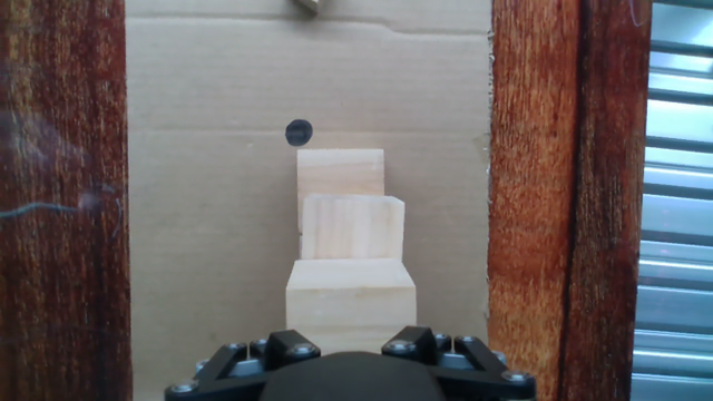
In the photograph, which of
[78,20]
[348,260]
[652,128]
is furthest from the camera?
[652,128]

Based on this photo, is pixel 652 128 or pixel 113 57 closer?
pixel 113 57

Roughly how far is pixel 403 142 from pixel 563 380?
24.8cm

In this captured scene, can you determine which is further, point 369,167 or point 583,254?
point 583,254

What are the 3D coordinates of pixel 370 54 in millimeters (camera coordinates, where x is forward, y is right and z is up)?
(402, 8, 113)

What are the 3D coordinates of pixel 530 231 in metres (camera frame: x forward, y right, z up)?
(0.426, 0.144, -0.030)

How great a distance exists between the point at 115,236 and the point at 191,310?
0.085m

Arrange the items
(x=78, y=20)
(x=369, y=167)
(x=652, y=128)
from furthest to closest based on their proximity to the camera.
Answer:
(x=652, y=128)
(x=78, y=20)
(x=369, y=167)

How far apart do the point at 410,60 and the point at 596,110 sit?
16.2cm

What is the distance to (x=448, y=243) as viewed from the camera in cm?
41.6

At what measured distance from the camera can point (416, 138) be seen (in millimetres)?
409

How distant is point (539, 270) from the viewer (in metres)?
0.428

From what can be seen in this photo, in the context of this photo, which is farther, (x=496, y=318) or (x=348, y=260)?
(x=496, y=318)

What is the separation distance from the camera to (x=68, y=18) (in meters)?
0.393

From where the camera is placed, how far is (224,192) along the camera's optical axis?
40.3 cm

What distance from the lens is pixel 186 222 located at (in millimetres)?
404

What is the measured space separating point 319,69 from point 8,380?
0.357m

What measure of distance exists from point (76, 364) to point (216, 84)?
0.254 m

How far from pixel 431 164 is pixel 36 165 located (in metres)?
0.315

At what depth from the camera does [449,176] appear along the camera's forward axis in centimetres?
41.3

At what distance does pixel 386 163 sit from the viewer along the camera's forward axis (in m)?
0.408

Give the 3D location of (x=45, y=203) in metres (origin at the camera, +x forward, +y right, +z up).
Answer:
(0.402, -0.250, -0.006)

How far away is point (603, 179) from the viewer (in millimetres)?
426
